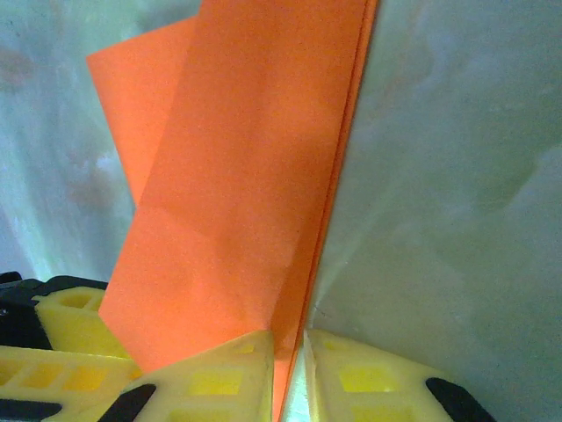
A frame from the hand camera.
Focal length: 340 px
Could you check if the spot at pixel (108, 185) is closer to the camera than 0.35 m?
yes
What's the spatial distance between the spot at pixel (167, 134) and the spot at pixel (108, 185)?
0.070 m
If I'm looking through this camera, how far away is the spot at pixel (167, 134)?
0.093 m
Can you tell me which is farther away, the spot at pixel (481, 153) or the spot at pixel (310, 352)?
the spot at pixel (310, 352)
